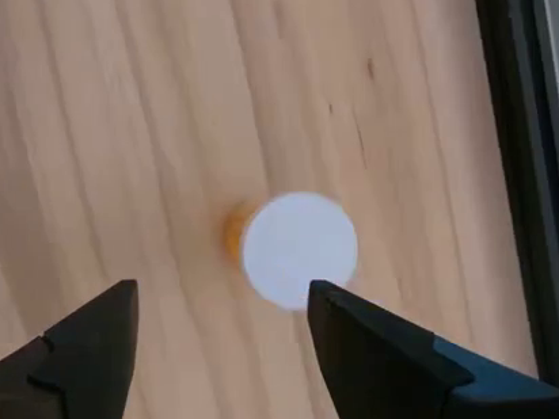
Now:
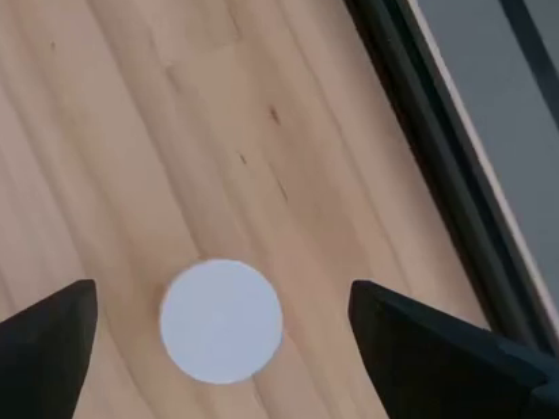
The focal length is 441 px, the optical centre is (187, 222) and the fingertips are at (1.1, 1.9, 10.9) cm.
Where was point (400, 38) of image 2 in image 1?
[522, 19]
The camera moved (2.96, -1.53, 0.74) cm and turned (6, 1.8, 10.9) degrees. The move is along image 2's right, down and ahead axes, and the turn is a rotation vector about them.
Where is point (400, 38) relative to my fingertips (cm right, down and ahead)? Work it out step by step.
In image 1: (522, 19)
Lens distortion: small
Without the rotation = (522, 19) rotated by (-6, -1.8, -10.9) degrees = (449, 23)
Disparity in x = 449 - 400 = 49 px
Pixels from centre = 449 - 187 = 262 px
Depth = (focal length · move right - pixels from centre · move ahead) / disparity = (441 · 2.96 - 262 · 0.74) / 49 = (1305.36 - 193.88) / 49 = 1111.48 / 49 = 22.7 cm
Right of the camera ≈ 11.1 cm
Down from the camera ≈ -9.6 cm
Offset = (right, down, depth) - fingertips = (11.1, -9.6, 22.7) - (1.1, 1.9, 10.9) = (10.0, -11.5, 11.8) cm
If I closed now, would that point be between the fingertips? no
